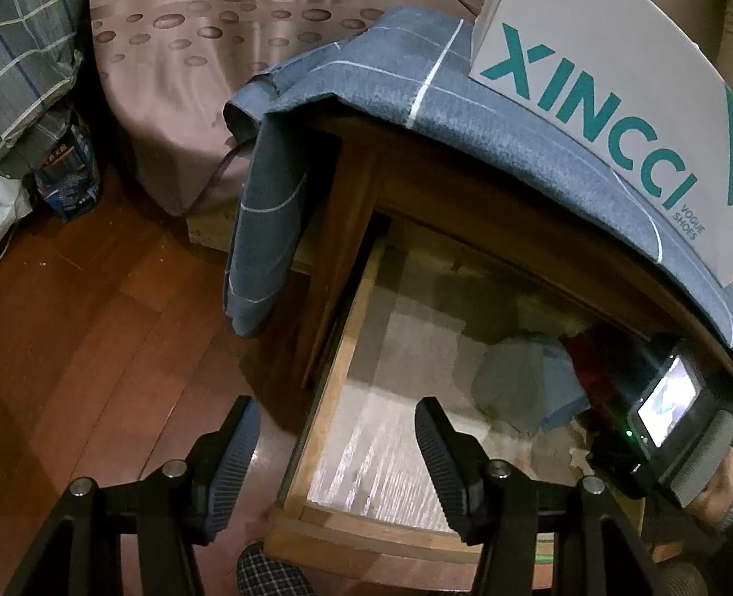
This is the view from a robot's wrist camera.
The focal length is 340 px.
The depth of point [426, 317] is 33.6 centimetres.
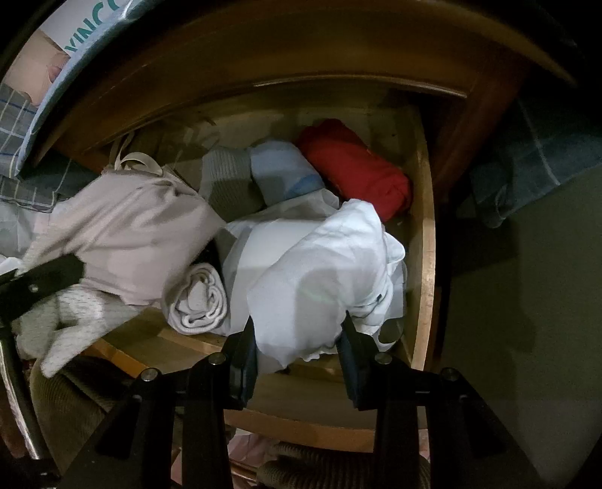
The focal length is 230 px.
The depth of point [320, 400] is 11.3 centimetres.
